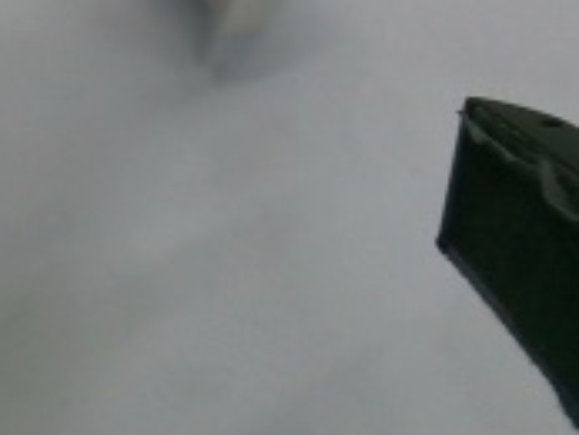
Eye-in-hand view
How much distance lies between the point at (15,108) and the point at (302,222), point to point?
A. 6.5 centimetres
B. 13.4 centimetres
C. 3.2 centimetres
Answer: A. 6.5 centimetres
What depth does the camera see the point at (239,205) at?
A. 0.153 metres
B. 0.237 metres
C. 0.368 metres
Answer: A. 0.153 metres
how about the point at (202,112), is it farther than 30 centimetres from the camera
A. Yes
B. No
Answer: B. No
